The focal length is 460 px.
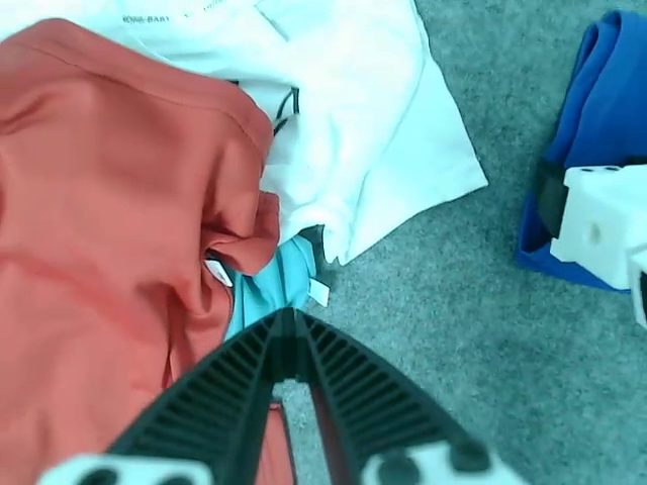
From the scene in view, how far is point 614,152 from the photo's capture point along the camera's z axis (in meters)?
0.255

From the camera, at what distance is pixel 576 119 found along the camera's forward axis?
25.5 centimetres

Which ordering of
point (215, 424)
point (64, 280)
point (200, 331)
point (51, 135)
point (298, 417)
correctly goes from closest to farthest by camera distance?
point (215, 424) → point (51, 135) → point (64, 280) → point (200, 331) → point (298, 417)

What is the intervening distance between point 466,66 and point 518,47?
30 mm

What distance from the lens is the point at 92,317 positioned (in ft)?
0.740

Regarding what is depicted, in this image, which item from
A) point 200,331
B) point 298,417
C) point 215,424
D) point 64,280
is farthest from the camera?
point 298,417

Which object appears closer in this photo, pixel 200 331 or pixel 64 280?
pixel 64 280

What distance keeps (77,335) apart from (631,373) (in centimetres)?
30.6

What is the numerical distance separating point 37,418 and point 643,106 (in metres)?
0.369

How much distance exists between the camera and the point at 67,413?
0.791 feet

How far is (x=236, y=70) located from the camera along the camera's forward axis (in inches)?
9.71

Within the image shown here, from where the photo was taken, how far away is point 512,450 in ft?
0.880

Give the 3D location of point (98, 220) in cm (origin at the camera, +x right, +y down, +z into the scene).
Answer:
(-9.2, -1.0, 18.7)

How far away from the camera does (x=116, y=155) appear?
186 mm

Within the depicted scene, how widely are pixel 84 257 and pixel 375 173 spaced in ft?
0.491

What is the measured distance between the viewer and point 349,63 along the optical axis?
244 mm

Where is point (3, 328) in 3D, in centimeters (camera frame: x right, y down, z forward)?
(-16.0, 4.2, 22.8)

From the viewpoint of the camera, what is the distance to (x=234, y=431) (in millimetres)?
85

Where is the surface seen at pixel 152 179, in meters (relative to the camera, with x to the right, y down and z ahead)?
(-0.070, -0.027, 0.186)

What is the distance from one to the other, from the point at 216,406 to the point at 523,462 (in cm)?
24.5

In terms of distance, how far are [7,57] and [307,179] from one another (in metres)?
0.142

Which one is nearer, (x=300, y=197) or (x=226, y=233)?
(x=226, y=233)
